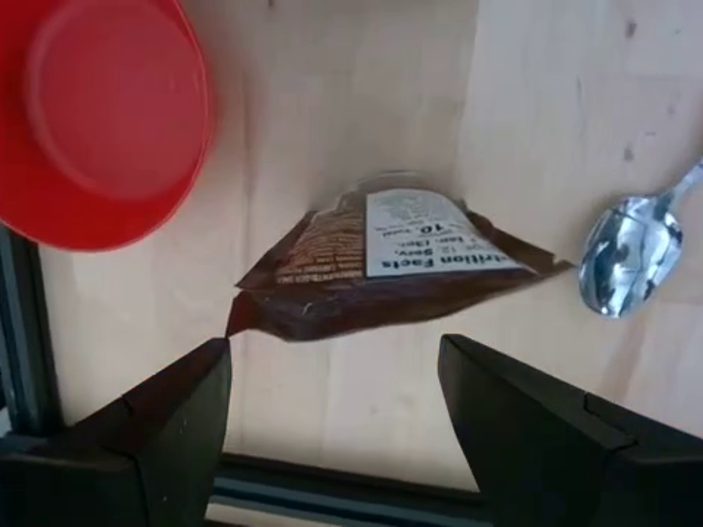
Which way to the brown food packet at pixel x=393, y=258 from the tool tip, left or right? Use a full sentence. To bring the tool in line with the brown food packet at pixel x=393, y=258, nudge it right.
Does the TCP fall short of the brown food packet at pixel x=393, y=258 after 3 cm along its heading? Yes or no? no
